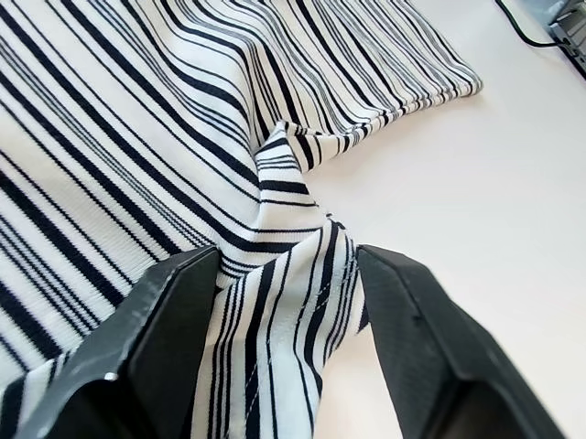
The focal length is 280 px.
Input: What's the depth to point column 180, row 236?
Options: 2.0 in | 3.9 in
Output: 3.9 in
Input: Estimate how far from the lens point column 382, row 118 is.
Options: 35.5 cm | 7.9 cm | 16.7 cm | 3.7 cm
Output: 16.7 cm
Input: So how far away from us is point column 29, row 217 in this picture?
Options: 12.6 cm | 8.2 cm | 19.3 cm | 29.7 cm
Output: 8.2 cm
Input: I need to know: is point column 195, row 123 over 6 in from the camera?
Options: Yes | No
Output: No
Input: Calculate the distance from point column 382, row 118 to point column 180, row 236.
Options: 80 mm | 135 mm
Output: 135 mm
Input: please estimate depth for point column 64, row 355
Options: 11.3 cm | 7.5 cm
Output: 7.5 cm
